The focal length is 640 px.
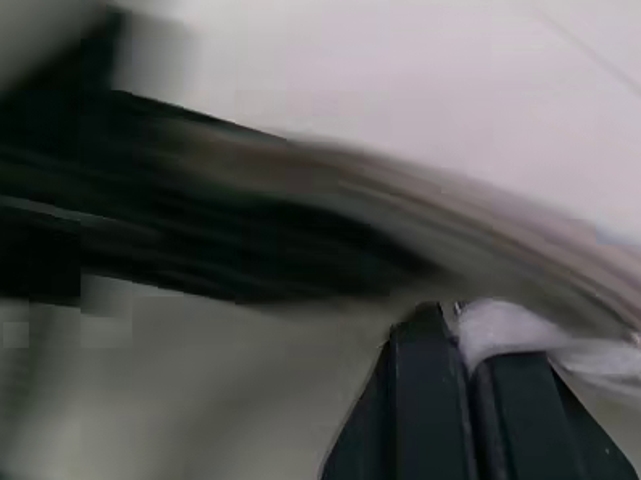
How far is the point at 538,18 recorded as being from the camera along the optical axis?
32.6cm

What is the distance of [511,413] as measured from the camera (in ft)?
0.213

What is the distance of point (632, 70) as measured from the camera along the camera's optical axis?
30.2 cm

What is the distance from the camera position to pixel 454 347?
7.5 cm

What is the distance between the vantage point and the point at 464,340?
0.251 ft

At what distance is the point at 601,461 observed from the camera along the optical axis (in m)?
0.062

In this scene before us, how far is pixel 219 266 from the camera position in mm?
108

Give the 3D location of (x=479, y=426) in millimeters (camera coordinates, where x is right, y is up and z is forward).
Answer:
(17, -20, 66)

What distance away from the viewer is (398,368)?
0.071 m

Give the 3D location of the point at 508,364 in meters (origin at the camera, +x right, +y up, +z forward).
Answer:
(0.022, -0.014, 0.071)

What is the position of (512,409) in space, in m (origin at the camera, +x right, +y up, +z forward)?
(0.020, -0.018, 0.065)

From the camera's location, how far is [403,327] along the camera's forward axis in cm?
7.8
